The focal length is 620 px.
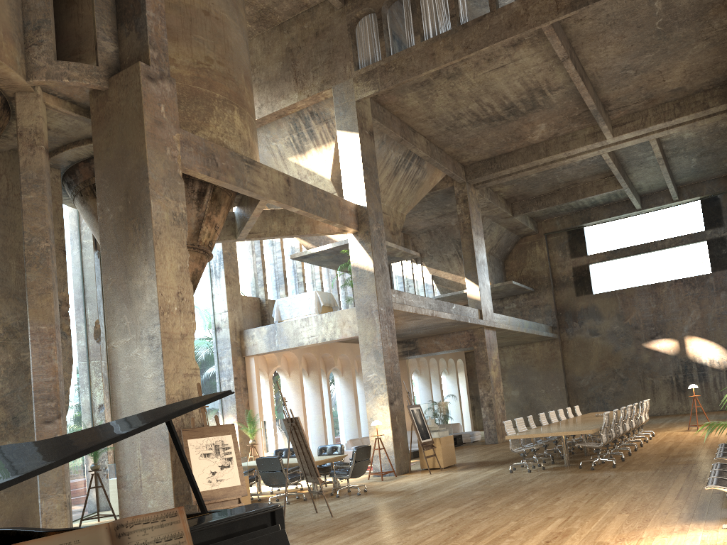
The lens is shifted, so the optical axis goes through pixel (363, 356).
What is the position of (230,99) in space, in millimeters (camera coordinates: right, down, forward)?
(-2421, -4678, 11345)

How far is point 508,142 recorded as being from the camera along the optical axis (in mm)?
19530

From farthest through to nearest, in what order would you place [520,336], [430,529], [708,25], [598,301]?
[598,301]
[520,336]
[708,25]
[430,529]

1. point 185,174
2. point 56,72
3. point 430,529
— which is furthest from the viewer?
point 185,174

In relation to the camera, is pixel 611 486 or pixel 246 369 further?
pixel 246 369

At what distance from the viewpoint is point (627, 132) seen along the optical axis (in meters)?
18.4

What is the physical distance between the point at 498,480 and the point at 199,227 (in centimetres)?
724

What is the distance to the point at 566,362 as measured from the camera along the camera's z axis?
93.4 feet

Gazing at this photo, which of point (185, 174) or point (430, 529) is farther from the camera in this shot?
point (185, 174)

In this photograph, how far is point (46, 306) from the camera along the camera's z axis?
8.32 meters

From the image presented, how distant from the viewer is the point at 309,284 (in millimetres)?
61454

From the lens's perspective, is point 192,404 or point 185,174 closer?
point 192,404

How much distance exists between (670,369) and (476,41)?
18.3 metres

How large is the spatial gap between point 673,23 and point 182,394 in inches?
531

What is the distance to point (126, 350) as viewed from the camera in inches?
330

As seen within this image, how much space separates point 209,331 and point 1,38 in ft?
164

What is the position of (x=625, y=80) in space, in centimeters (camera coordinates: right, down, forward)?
(684, -722, 1630)

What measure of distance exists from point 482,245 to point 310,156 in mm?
7510

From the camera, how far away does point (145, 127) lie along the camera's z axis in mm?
8268

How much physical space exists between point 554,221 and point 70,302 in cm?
3452

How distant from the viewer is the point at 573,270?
2838cm

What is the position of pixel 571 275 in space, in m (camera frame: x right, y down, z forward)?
(9.49, -3.70, 28.42)

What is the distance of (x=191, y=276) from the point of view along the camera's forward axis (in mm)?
11830
